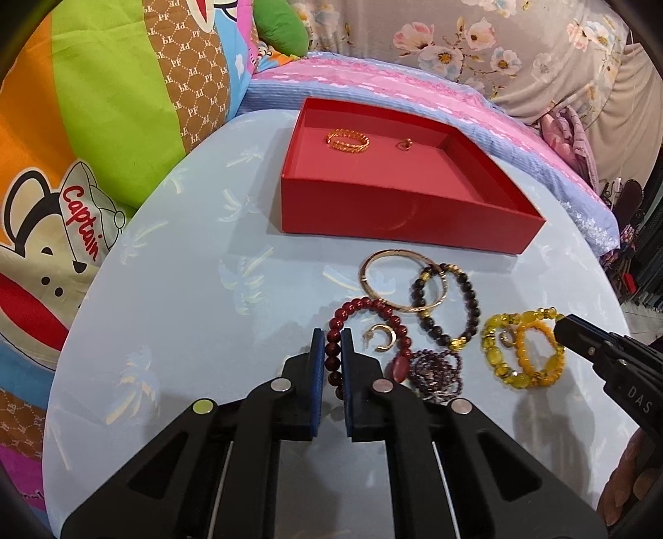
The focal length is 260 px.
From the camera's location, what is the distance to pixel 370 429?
62 millimetres

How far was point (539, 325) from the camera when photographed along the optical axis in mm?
165

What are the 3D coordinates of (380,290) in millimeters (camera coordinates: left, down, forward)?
(-34, 14, 172)

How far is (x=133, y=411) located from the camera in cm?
9.4

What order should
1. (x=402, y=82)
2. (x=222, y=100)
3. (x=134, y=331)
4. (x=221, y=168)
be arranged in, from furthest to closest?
1. (x=402, y=82)
2. (x=222, y=100)
3. (x=221, y=168)
4. (x=134, y=331)

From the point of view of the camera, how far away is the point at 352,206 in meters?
0.173

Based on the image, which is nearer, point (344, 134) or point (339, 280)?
point (339, 280)

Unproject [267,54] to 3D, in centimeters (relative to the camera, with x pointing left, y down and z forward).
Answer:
(18.4, -62.3, 52.5)

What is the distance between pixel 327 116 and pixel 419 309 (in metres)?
0.305

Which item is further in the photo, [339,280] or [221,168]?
[221,168]

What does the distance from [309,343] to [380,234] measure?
0.331ft

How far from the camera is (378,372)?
0.086 meters

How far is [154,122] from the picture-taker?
194 mm

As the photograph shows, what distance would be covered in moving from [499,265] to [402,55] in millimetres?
1203

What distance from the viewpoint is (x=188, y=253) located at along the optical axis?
0.168 metres

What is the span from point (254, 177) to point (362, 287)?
15.7 cm

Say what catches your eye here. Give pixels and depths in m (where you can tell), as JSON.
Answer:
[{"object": "dark red bead bracelet", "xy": [365, 305]}, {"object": "gold bangle", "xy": [373, 265]}, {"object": "small ring", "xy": [404, 144]}, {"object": "round table", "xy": [207, 270], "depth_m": 0.162}, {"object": "purple bead bracelet", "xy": [439, 369]}, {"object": "red box", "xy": [398, 216], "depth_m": 0.180}]

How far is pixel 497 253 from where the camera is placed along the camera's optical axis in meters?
0.215
